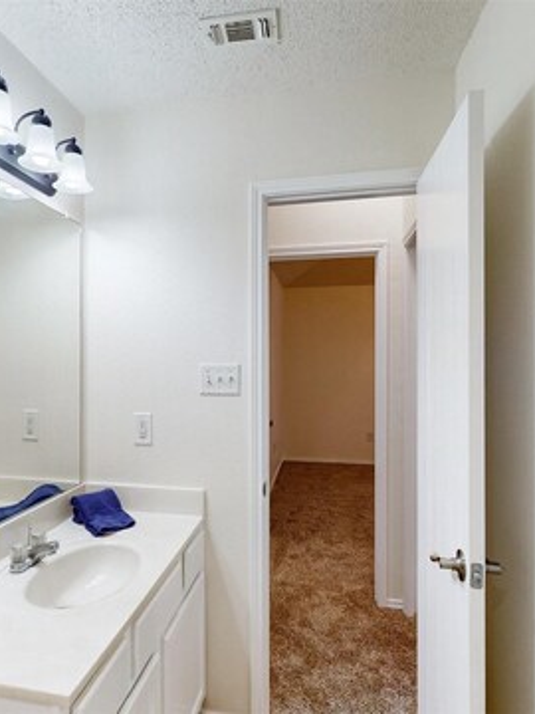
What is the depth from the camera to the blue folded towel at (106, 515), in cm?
164.6
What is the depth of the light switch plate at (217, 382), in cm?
171.6
